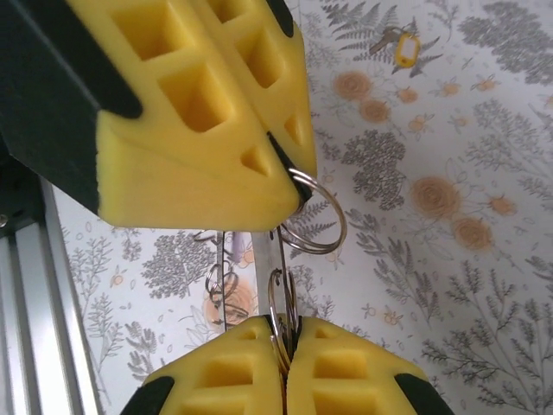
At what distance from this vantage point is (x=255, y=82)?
6.4 centimetres

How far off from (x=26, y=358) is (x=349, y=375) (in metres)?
0.30

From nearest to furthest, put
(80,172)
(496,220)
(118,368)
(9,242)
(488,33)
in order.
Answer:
(80,172) → (118,368) → (496,220) → (9,242) → (488,33)

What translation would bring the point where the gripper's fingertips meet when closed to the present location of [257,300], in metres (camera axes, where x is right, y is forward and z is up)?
(-0.018, 0.169, -0.037)

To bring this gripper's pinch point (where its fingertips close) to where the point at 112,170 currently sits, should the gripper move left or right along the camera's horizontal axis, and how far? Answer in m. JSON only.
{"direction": "left", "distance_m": 0.027}

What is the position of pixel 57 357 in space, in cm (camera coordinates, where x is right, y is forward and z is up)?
(-17.5, 26.3, -11.8)

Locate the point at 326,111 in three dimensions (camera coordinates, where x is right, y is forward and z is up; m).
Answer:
(0.048, 0.343, 0.097)

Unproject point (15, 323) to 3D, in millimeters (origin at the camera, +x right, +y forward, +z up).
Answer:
(-220, 279, -97)

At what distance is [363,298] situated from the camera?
0.26 meters

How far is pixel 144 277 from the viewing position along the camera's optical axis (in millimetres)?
285

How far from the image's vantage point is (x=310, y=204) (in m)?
0.30

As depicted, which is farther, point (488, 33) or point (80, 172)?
point (488, 33)

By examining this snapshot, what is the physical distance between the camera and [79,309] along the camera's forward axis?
0.28 metres

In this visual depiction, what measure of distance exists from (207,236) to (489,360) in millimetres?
233

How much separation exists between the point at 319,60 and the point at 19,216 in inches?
13.49

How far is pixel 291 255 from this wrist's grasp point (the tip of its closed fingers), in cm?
18.7

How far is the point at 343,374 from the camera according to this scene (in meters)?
0.07

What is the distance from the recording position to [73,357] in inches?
10.30

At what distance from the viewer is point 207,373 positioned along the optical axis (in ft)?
0.22

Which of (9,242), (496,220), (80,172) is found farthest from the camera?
(9,242)

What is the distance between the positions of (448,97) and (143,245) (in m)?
0.33

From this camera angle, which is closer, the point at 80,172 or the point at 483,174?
the point at 80,172

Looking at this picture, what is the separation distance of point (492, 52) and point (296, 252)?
11.93 inches

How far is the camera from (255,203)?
0.07 meters

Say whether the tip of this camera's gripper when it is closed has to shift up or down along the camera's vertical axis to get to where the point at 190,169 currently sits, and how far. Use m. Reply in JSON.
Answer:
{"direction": "up", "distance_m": 0.042}

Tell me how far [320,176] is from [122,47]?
27.0cm

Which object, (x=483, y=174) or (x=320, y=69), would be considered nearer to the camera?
(x=483, y=174)
